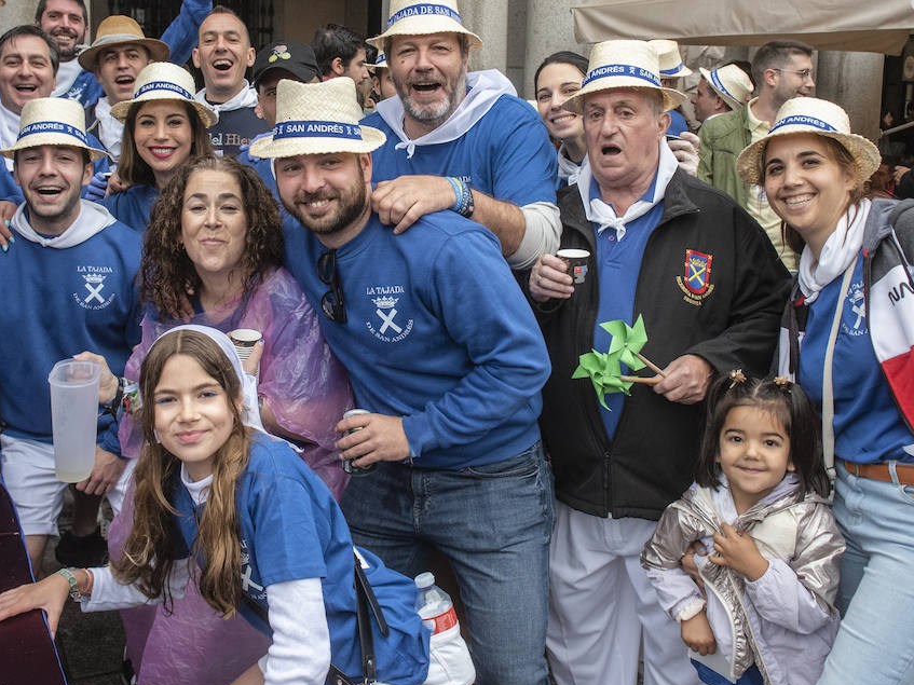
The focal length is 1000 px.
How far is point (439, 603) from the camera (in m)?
2.66
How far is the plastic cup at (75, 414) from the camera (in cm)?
274.6
